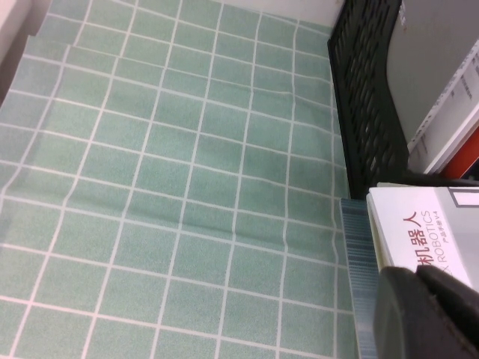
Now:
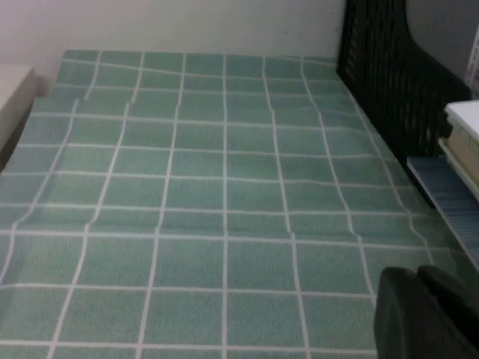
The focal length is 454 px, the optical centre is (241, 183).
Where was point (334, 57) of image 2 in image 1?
[330, 27]
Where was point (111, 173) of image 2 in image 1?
[92, 141]
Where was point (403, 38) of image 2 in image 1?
[380, 66]
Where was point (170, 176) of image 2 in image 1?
[144, 153]
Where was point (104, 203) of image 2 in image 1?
[82, 174]
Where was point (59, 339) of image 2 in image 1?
[34, 300]
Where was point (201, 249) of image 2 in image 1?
[157, 236]
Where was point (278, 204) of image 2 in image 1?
[231, 199]
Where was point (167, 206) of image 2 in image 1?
[136, 185]
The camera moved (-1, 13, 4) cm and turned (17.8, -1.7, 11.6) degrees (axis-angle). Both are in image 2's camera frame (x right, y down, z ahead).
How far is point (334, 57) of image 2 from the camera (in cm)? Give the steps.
In image 1: (330, 27)
Lens distortion: small
Corrected for the turn = (330, 27) rotated by (-17.8, 1.7, -11.6) degrees = (321, 158)
Parallax in y = 158 - 57 = 101 px
Pixels from centre = 158 - 183 = -25 px
Depth = (focal length * move down - pixels from centre * move ahead) / parallax = (454 * 13 - (-25) * 4) / 101 = (5902 - (-100)) / 101 = 6002 / 101 = 59.4 cm
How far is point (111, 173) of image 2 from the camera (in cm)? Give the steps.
In image 1: (92, 141)
Lens distortion: small
Corrected for the turn = (92, 141) rotated by (-17.8, 1.7, -11.6) degrees = (112, 313)
Parallax in y = 313 - 173 = 140 px
Pixels from centre = 313 - 183 = 130 px
Depth = (focal length * move down - pixels from centre * move ahead) / parallax = (454 * 13 - 130 * 4) / 140 = (5902 - 520) / 140 = 5382 / 140 = 38.4 cm
